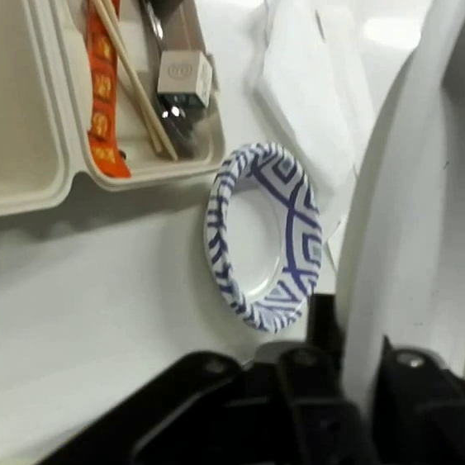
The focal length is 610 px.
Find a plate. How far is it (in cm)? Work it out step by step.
Pixel: (264, 218)
Opposite edges: (263, 144), (263, 330)
Span in the image = 330 − 144 = 186 px
True span ≈ 14.7 cm
Distance from the camera = focal length × true span ÷ span in the image = 610 × 14.7 ÷ 186 = 48.2 cm
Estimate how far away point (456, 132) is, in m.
0.203
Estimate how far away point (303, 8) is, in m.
0.617
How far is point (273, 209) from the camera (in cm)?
54.4
